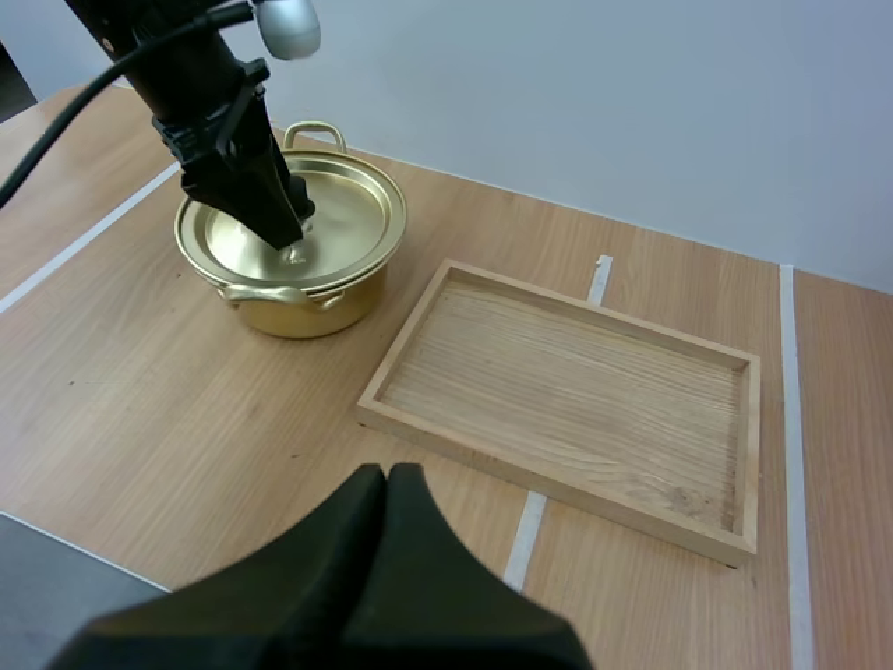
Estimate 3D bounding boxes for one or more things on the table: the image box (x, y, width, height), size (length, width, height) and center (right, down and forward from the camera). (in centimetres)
- wooden tray: [359, 261, 401, 304], [25.8, 16.3, 2.5], [8.8, 4.2, 39.2] cm

